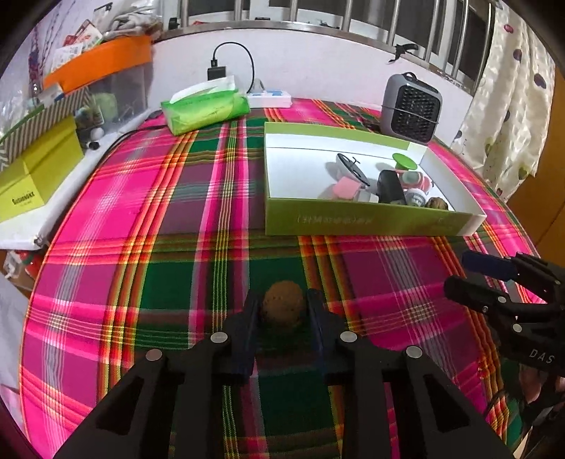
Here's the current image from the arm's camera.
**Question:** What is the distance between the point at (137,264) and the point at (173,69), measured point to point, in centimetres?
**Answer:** 55.9

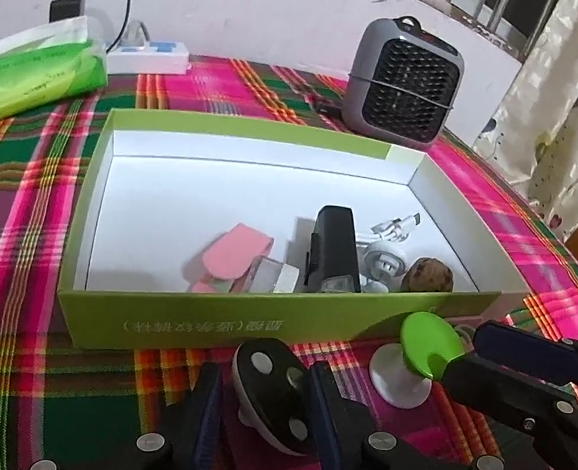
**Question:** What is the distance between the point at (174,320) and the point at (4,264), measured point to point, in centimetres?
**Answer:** 9.9

